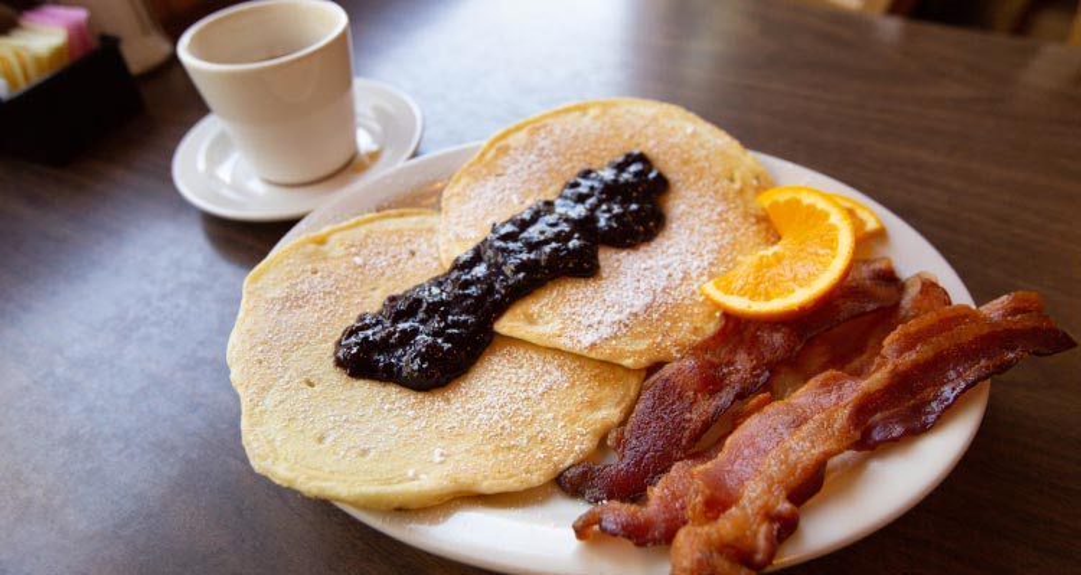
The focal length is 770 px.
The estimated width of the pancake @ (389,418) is one hundred thirty millimetres.
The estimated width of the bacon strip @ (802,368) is twenty-four millimetres.
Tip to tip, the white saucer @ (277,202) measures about one hundred twenty-seven millimetres.
